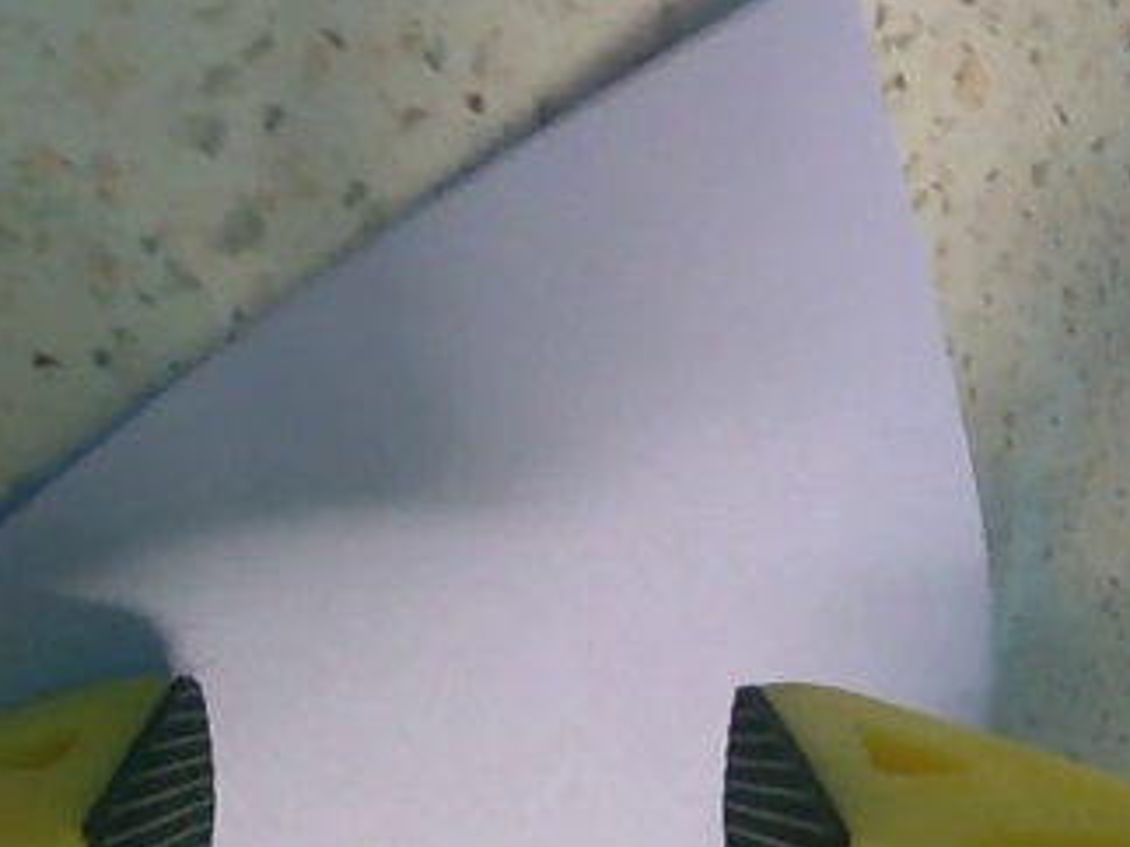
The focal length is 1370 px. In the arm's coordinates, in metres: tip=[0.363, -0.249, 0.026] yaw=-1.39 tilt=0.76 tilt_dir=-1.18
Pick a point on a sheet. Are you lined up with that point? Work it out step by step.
Sheet: pixel (554, 460)
Spot straight below the gripper: (332, 650)
Gap right in the image: about 0.023 m
Gap up in the image: about 0.008 m
Image right, in the arm's axes = (cos(yaw), sin(yaw)) = (cos(-1.39), sin(-1.39)) = (0.180, -0.984)
Image up, in the arm's axes = (-sin(yaw), cos(yaw)) = (0.984, 0.180)
Move = gap right * image right + gap up * image up = 0.023 * (0.180, -0.984) + 0.008 * (0.984, 0.180) = (0.012, -0.021) m
New position = tip + move = (0.363, -0.249) + (0.012, -0.021) = (0.375, -0.270) m
Length of the move = sqrt(0.012^2 + (-0.021)^2) = 0.024 m
Lined up (within 0.02 m)? 0.024 >= 0.02, so no
